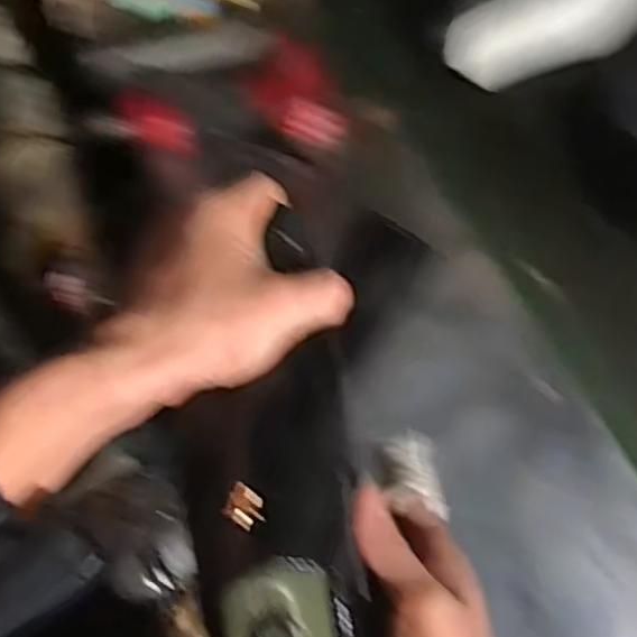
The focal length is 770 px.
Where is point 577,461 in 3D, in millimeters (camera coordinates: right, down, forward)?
(221, 124, 644)

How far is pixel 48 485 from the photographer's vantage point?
310 mm

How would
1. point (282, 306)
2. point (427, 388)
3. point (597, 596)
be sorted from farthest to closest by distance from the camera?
point (427, 388)
point (597, 596)
point (282, 306)

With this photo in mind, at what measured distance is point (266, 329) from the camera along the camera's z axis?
35.0 centimetres

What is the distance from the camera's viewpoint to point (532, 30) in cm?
76.2

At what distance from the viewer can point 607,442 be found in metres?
0.64

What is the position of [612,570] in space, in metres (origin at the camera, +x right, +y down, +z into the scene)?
(0.241, 0.207, 0.607)

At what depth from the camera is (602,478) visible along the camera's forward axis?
24.97 inches

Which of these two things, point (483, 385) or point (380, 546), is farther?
point (483, 385)

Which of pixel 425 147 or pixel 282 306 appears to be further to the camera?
pixel 425 147

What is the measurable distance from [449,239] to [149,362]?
0.45 meters

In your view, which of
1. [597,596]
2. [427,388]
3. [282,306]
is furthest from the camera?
[427,388]

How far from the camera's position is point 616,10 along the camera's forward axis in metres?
0.79

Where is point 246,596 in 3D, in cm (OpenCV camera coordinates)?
(-3.0, 11.5, 30.4)

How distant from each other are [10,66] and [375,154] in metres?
0.53

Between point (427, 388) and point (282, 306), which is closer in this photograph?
point (282, 306)

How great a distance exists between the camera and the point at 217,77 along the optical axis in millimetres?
715

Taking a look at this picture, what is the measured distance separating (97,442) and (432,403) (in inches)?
15.73

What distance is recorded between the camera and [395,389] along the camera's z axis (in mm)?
668

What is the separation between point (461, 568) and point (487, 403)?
314 millimetres

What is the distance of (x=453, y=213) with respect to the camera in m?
0.73

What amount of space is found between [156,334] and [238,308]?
0.04 meters

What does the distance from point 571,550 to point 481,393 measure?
152mm
